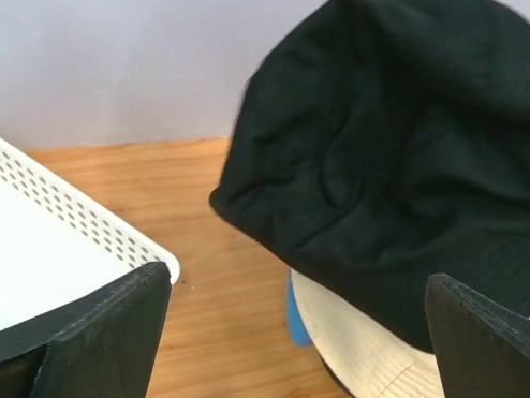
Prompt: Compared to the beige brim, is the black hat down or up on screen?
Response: Up

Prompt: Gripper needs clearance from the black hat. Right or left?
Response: Left

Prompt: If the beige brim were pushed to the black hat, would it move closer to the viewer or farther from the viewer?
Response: Closer

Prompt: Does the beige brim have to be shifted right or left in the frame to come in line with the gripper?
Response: Left

